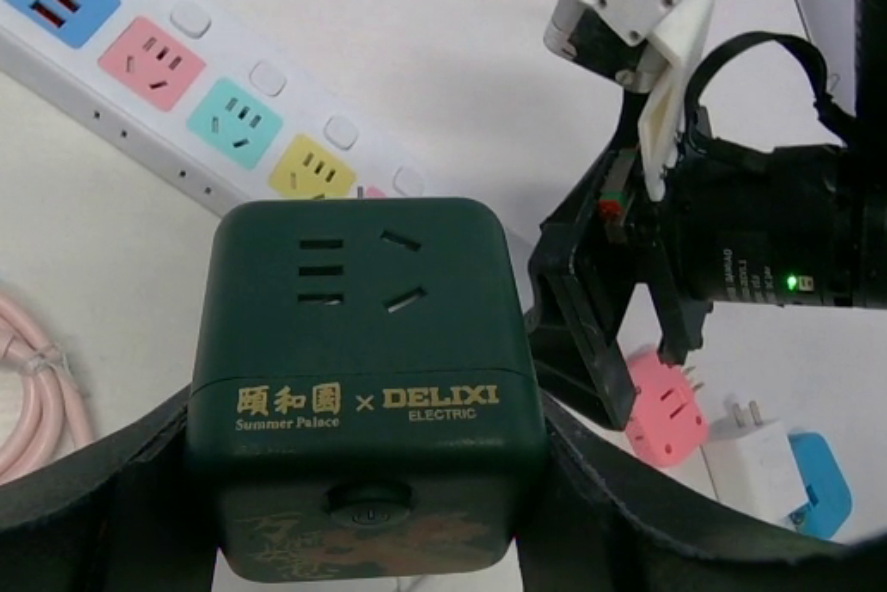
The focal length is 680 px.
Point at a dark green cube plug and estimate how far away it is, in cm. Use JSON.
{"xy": [368, 439], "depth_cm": 9.8}
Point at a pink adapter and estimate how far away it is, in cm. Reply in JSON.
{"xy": [667, 427], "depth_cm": 40.8}
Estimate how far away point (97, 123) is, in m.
0.290
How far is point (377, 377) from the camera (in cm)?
10.4
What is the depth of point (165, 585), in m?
0.103
